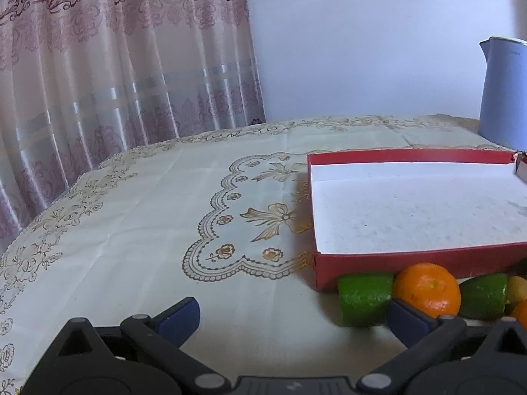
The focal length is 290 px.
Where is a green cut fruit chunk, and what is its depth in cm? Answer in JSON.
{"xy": [364, 292], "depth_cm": 15.9}
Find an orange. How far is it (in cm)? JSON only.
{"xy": [427, 285], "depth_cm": 14.9}
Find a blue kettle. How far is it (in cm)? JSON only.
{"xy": [514, 120], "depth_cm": 40.3}
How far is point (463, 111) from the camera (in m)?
0.945
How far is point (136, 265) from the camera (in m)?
0.242
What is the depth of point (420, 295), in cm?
14.7
